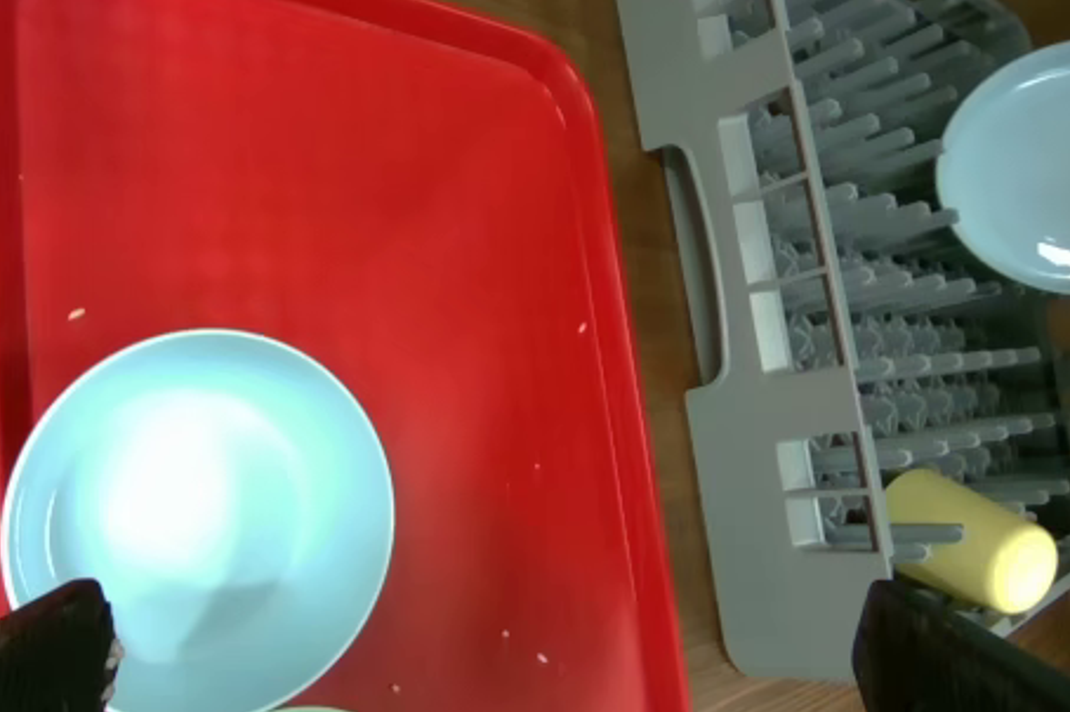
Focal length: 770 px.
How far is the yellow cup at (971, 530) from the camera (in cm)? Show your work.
Physical size ≈ 6.2 cm
Opposite edges: (943, 588), (987, 499)
Size in the image = √((987 - 943)² + (588 - 499)²) = 99 px
Depth = focal length × physical size / size in the image = 770 × 6.2 / 99 = 48.2 cm
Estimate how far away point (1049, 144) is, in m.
0.549
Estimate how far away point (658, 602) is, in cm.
39.8
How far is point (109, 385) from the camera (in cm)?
23.5
